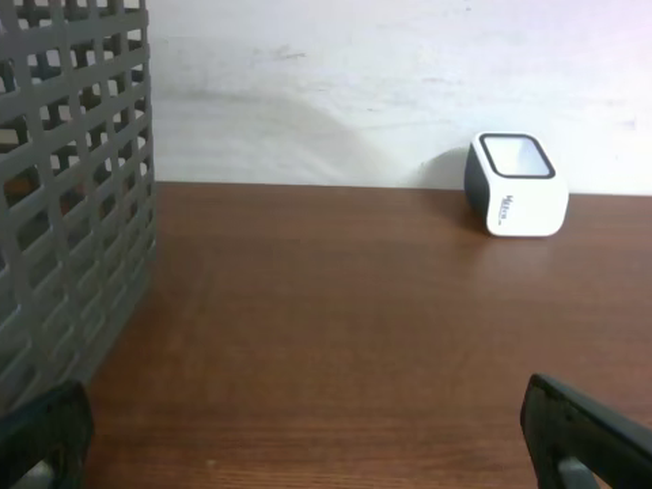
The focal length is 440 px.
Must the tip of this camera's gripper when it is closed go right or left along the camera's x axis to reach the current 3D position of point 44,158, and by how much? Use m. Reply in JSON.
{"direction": "left", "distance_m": 0.131}

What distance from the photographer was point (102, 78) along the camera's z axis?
25.2cm

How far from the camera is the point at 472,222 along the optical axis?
0.547 meters

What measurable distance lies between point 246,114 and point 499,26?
332 millimetres

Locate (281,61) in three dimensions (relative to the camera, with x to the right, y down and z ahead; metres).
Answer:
(-0.056, -0.232, 0.557)

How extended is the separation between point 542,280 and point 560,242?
0.308 ft

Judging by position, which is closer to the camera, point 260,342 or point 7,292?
point 7,292

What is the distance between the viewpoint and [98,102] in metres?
0.254

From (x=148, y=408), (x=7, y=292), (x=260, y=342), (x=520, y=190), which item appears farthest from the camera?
(x=520, y=190)

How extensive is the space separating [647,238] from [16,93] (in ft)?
2.039

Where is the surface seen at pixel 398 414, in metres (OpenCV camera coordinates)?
(0.048, 0.114, 0.297)

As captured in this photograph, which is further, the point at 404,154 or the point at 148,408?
the point at 404,154

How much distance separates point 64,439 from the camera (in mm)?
83

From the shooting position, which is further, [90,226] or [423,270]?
[423,270]

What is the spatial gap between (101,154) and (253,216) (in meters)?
0.281

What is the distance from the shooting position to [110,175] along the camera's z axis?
0.281 meters

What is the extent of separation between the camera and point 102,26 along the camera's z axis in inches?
9.62

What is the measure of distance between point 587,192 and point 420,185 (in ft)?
0.785

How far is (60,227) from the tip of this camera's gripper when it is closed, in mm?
197

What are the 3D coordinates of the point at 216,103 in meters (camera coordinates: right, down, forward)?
(-0.146, -0.187, 0.581)

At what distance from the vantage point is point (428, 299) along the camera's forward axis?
1.340 feet

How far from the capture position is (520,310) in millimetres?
401

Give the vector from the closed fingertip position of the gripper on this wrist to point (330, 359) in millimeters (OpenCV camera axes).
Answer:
(8, 54, 242)

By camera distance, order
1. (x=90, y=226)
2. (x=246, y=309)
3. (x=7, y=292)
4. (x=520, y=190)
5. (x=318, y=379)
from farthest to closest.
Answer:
(x=520, y=190) > (x=246, y=309) > (x=318, y=379) > (x=90, y=226) > (x=7, y=292)

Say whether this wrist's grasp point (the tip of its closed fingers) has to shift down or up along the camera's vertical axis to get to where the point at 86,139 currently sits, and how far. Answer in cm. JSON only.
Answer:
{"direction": "up", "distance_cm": 9.4}

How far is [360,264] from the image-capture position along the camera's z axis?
1.496ft

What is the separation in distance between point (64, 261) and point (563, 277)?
0.439 m
